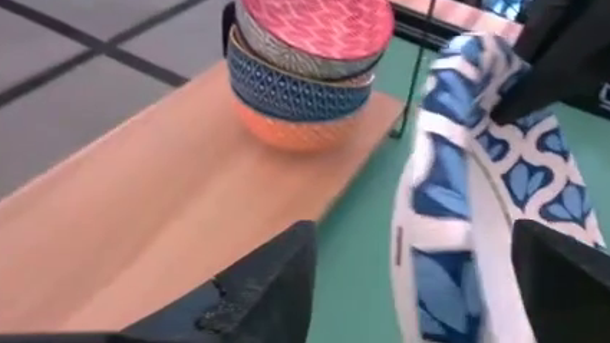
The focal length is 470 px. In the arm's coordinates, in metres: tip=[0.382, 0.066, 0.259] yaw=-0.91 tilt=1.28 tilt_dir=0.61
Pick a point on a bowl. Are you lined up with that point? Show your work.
Bowl: at (316, 17)
Going straight down, the gripper lands at: (415, 244)
Offset right in the picture ≈ -0.048 m
Offset up in the picture ≈ 0.285 m
Picture right, in the arm's axes = (cos(yaw), sin(yaw)) = (cos(-0.91), sin(-0.91)) = (0.614, -0.790)
Picture up, in the arm's axes = (-sin(yaw), cos(yaw)) = (0.790, 0.614)
Move = offset right · picture right + offset up · picture up = -0.048 · (0.614, -0.790) + 0.285 · (0.790, 0.614) = (0.196, 0.213) m
Goal = tip + move = (0.382, 0.066) + (0.196, 0.213) = (0.578, 0.279) m
Distance to move = √(0.196² + 0.213²) = 0.289 m
Lined up (within 0.02 m)? 0.289 ≥ 0.02, so no
